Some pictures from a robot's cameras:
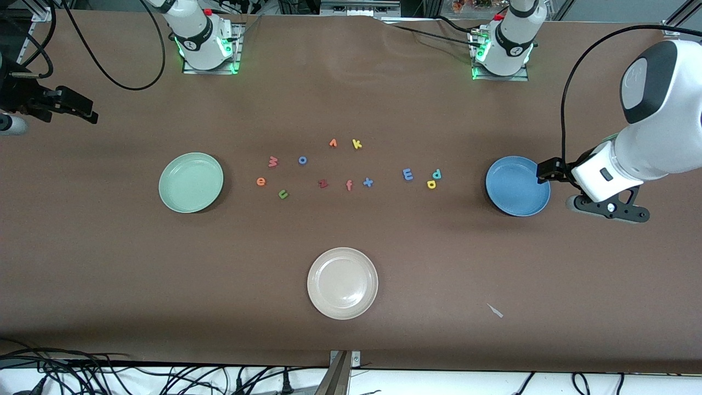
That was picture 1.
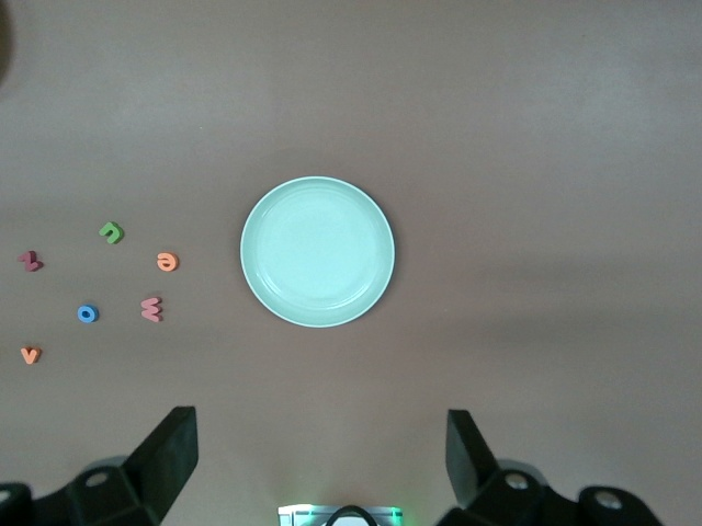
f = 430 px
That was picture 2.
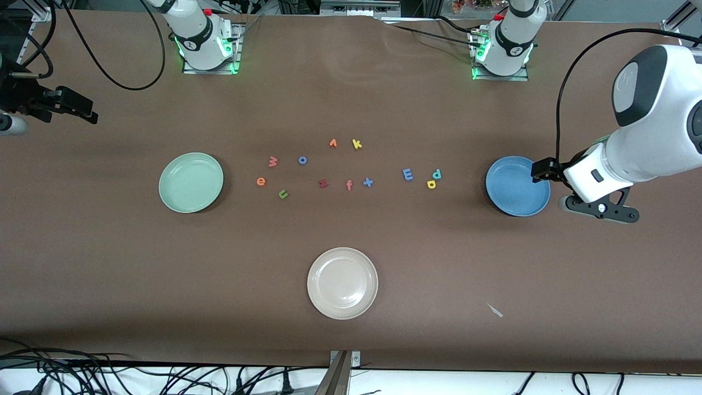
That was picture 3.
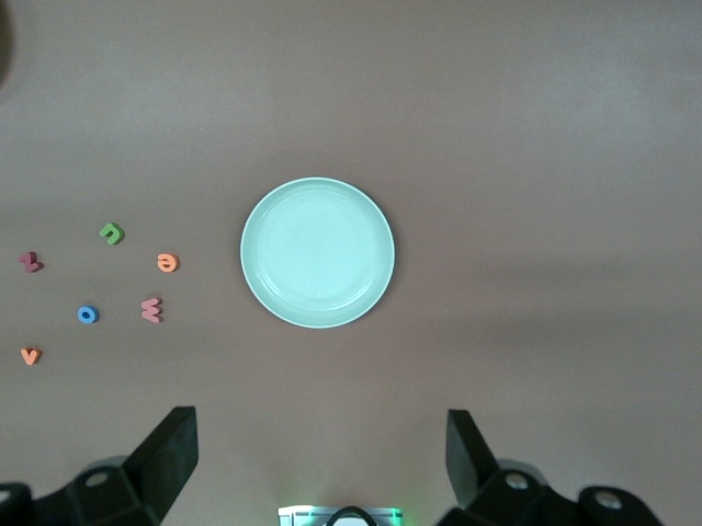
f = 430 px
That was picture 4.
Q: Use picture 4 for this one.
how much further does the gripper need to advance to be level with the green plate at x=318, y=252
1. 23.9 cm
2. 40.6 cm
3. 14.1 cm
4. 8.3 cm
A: 2. 40.6 cm
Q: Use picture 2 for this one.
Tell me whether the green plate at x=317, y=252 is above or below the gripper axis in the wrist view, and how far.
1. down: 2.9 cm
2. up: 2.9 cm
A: 2. up: 2.9 cm
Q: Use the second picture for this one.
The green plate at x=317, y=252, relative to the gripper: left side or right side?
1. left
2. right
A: 1. left
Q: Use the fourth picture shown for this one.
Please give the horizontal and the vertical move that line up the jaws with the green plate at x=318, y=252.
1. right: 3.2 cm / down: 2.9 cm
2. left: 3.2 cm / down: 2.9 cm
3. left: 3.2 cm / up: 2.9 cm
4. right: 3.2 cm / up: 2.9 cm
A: 3. left: 3.2 cm / up: 2.9 cm
